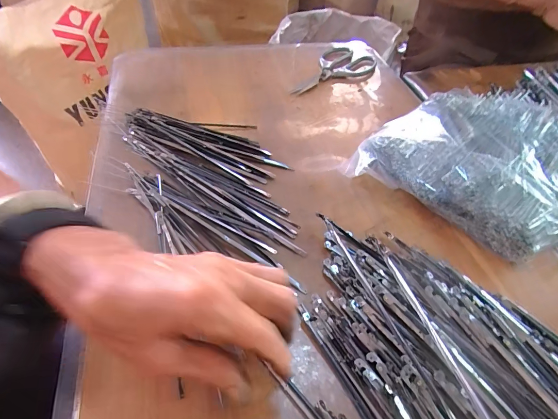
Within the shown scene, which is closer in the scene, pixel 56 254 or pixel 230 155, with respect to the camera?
pixel 56 254

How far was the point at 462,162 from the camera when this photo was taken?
0.360 m

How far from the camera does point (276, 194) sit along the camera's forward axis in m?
0.380

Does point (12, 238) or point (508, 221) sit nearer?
point (12, 238)

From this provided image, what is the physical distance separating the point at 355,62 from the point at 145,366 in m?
0.589

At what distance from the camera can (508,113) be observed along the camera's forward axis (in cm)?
41.1

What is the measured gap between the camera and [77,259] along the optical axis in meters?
0.192

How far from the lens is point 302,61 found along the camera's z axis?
22.98 inches

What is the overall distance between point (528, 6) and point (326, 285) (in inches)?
27.04

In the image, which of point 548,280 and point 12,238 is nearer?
point 12,238

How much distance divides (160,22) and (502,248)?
93.5 cm

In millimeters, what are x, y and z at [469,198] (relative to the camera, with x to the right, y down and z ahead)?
(196, -11, 340)

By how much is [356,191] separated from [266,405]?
0.250 metres

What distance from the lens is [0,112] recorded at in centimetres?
131.5

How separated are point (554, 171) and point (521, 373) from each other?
0.232 m

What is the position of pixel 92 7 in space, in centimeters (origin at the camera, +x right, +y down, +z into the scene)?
(-38.6, -41.8, 68.6)

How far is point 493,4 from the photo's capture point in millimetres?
635

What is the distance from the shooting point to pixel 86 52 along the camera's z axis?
70.4cm

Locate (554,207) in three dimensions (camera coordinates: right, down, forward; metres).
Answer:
(0.273, -0.002, 0.328)

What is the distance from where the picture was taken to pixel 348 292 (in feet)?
0.962

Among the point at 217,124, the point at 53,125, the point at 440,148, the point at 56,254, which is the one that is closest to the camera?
the point at 56,254

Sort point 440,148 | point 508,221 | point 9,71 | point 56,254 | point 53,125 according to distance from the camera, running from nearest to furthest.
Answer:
point 56,254
point 508,221
point 440,148
point 9,71
point 53,125

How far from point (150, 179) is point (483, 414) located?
1.195 ft
